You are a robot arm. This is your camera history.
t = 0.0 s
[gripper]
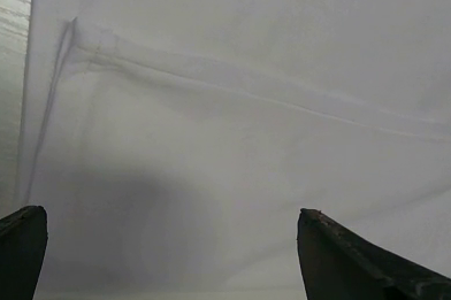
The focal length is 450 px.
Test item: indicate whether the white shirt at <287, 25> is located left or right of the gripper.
right
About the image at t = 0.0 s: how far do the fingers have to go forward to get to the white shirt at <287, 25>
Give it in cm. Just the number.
11.8
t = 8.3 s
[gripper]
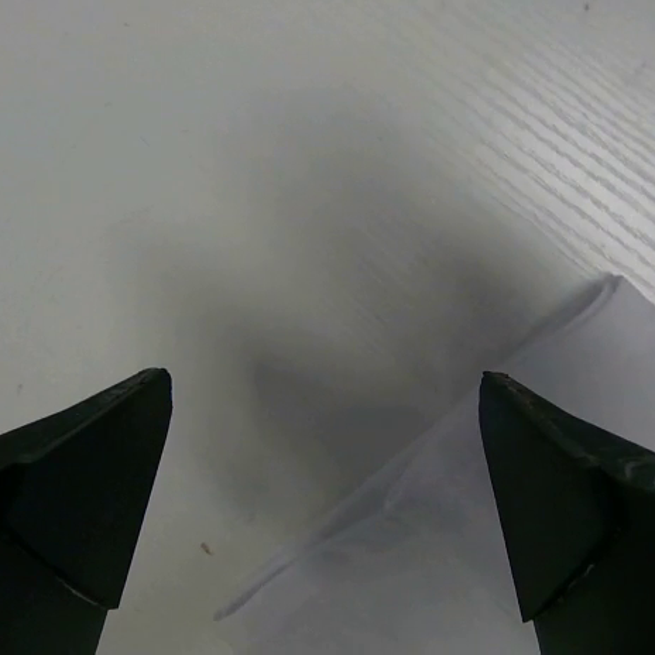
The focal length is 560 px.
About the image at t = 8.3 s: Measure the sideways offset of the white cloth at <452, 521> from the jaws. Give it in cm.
4.7 to the right
